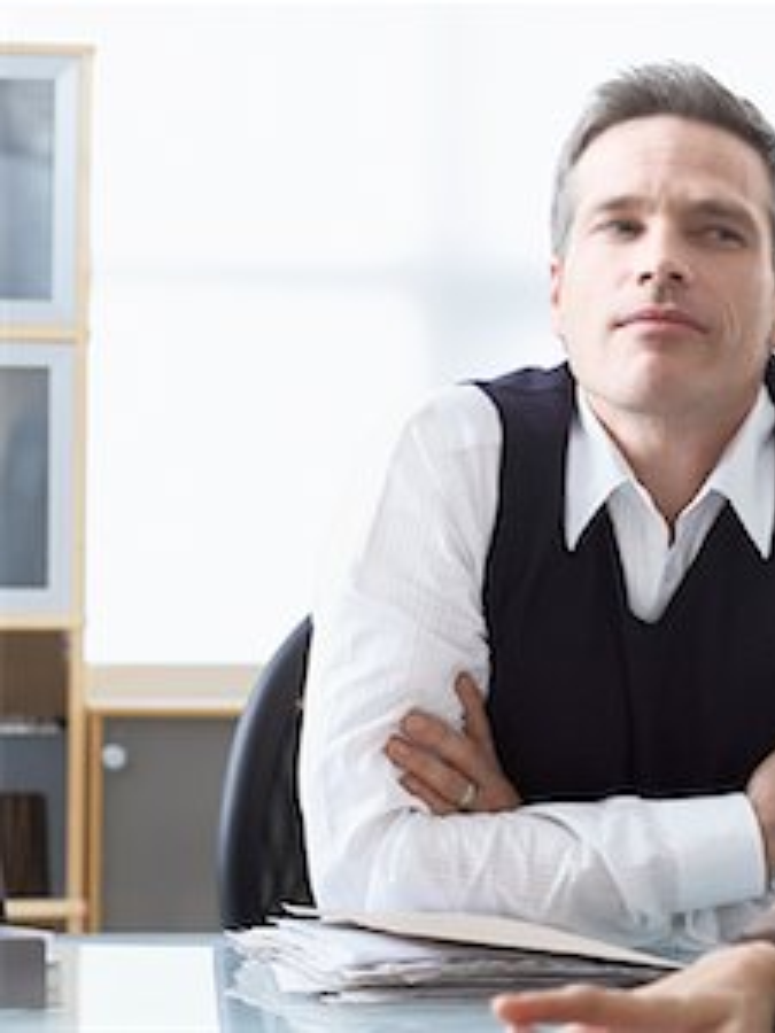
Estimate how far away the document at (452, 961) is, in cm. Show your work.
Endpoints: (233, 949), (677, 966)
True size ≈ 22.9 cm
Size in pixels = sqrt((677 - 233)^2 + (966 - 949)^2) = 444 px
Focal length ≈ 4310 px
Distance from the camera = focal length * true size / size in pixels = 4310 * 22.9 / 444 = 222.3 cm
